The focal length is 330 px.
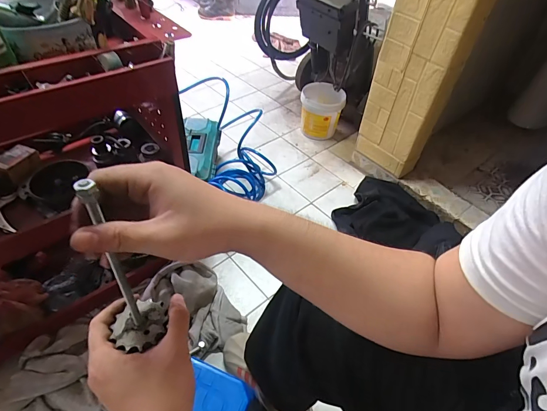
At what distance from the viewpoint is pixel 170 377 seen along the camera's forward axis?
0.973 feet

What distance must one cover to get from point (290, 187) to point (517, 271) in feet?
3.859

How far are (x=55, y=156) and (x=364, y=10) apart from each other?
120.4 centimetres

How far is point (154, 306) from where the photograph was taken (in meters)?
0.344

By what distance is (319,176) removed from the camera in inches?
58.22

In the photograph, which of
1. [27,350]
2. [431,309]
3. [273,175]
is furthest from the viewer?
[273,175]

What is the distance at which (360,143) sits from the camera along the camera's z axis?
147.0 centimetres

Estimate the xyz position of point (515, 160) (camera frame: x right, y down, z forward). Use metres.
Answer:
(1.150, -0.213, 1.583)

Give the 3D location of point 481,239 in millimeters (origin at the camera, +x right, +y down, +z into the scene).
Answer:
(181, 30, 291)

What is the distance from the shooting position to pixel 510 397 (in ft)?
1.070

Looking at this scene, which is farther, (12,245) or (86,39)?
(12,245)

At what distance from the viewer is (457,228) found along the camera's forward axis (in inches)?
47.22

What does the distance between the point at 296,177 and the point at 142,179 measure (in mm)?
1234

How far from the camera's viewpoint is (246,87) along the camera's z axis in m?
2.116

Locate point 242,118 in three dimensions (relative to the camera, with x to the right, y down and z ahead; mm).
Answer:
(-152, -427, 1645)

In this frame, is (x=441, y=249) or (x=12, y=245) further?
(x=441, y=249)

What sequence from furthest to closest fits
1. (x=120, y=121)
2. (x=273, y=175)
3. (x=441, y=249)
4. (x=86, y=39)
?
(x=273, y=175) → (x=441, y=249) → (x=120, y=121) → (x=86, y=39)

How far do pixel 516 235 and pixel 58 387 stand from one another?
3.247 feet

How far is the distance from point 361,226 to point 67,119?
97.5 cm

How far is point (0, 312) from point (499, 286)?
1.048 meters

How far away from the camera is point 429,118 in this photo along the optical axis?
120.5 cm

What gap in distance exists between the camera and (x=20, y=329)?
2.770 ft

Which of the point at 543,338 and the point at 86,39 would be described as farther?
the point at 86,39
